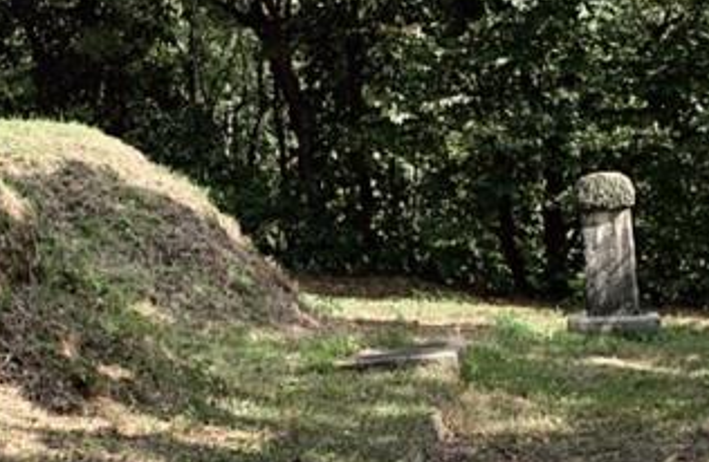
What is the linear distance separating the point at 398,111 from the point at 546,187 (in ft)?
6.57

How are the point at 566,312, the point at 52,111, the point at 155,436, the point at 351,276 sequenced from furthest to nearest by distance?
the point at 52,111, the point at 351,276, the point at 566,312, the point at 155,436

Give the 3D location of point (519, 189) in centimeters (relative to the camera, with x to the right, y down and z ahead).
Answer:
(197, -50, 1388)

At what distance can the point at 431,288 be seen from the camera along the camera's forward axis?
1470 cm

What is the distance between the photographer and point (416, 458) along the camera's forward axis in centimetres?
492

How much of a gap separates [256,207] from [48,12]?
202 inches

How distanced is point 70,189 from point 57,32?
29.2 feet

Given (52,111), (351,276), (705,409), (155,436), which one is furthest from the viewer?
(52,111)

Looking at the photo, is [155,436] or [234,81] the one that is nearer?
[155,436]

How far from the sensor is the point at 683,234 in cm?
1379

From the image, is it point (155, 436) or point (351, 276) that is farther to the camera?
point (351, 276)

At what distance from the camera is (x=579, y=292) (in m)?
14.5

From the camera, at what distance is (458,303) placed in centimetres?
1294

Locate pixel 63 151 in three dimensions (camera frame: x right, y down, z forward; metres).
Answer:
(-2.71, -0.74, 10.59)

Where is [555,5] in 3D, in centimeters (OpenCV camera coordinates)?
(225, -254, 1305)

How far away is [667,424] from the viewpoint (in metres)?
6.21

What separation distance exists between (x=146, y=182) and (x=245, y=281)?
1.59 m

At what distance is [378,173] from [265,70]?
526cm

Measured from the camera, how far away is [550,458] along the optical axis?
5555 millimetres

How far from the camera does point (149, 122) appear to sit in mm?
17255

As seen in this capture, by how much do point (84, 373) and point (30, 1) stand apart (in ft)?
43.1

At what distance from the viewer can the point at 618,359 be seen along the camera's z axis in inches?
343
